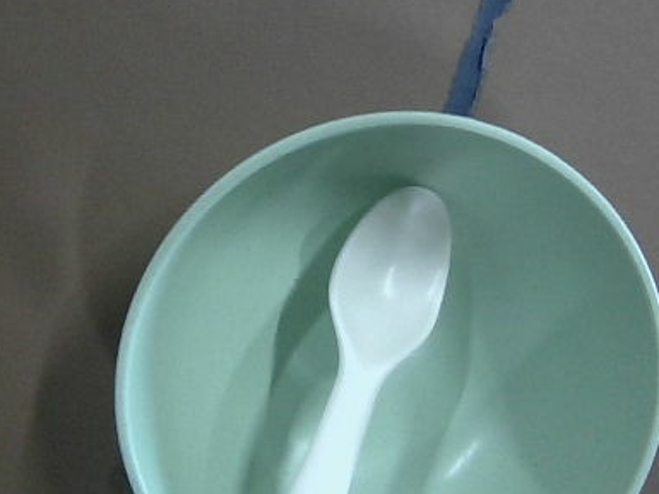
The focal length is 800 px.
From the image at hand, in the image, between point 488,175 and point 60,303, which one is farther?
point 60,303

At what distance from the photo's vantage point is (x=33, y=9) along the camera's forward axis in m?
0.223

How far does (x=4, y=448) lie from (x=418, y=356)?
0.422 ft

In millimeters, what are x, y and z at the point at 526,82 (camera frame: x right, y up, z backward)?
(60, 51, -243)

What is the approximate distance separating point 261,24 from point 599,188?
11.7 centimetres

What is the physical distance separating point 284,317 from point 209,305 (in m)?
0.029

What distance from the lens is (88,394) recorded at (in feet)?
0.801

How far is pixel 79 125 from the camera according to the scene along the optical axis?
230 millimetres

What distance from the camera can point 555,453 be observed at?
23.0 centimetres

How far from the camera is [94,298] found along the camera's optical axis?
0.239 metres

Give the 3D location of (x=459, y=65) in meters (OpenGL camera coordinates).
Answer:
(0.039, 0.055, -0.239)

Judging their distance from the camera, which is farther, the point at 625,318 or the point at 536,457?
the point at 536,457

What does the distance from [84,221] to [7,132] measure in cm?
3.3

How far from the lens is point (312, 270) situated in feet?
0.774

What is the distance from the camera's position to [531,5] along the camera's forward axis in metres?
0.239

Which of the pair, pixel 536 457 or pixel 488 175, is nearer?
pixel 488 175

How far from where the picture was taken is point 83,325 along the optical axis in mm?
240

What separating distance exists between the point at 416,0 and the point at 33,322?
14.9 centimetres

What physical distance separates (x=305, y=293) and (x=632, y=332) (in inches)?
3.60

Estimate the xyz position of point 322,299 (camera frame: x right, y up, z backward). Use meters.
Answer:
(-0.002, -0.016, -0.240)

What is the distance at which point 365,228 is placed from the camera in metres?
0.224
